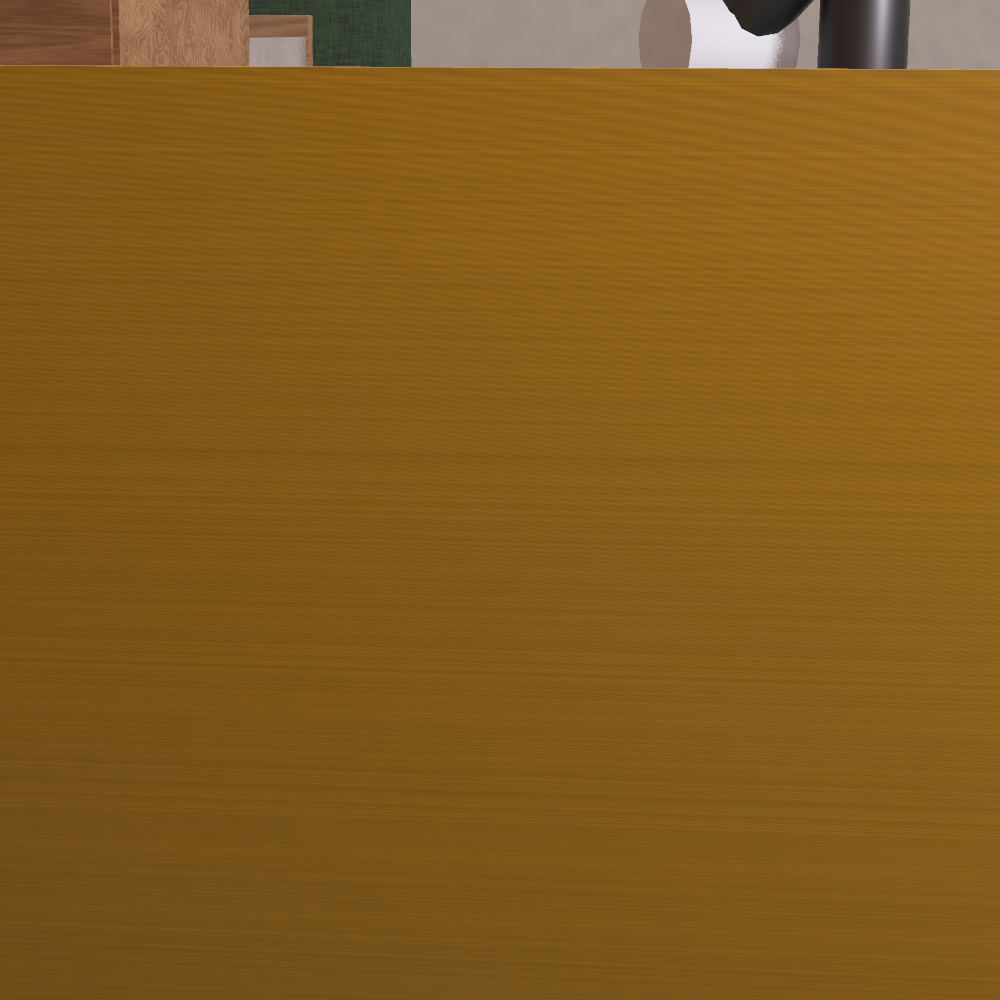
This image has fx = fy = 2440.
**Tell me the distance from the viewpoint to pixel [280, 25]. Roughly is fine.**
Around 7 ft.

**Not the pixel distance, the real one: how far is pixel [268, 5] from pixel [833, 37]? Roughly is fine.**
That's roughly 4 ft.

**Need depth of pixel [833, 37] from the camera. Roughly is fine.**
About 7 ft.

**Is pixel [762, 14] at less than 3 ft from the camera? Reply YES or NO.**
NO.

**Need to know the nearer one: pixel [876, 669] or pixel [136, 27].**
Closer: pixel [876, 669]

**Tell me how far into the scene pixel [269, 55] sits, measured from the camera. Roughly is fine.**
7 ft from the camera.

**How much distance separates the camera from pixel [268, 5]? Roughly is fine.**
Depth: 10 ft.

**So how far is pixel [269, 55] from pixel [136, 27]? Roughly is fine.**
It comes to 1 ft.

